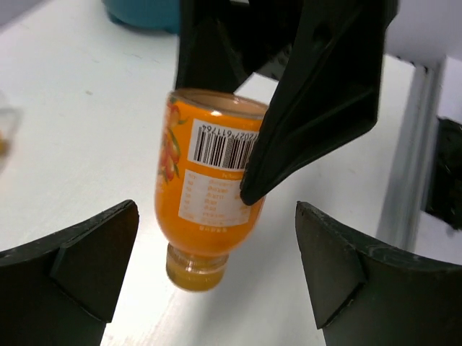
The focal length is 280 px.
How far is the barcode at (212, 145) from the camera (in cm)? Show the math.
Physical size: about 2.7 cm
Edges: (192, 142), (251, 152)
Size in pixels = sqrt((251 - 192)^2 + (152 - 142)^2) = 60 px
Distance from the camera = focal length * physical size / size in pixels = 280 * 2.7 / 60 = 12.6 cm
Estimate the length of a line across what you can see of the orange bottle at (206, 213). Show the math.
Physical size: about 12.0 cm
Edges: (198, 290), (221, 93)
Size in pixels = sqrt((221 - 198)^2 + (290 - 93)^2) = 198 px
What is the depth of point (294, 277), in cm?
34.7
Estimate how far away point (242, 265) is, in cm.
34.8
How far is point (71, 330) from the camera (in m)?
0.088
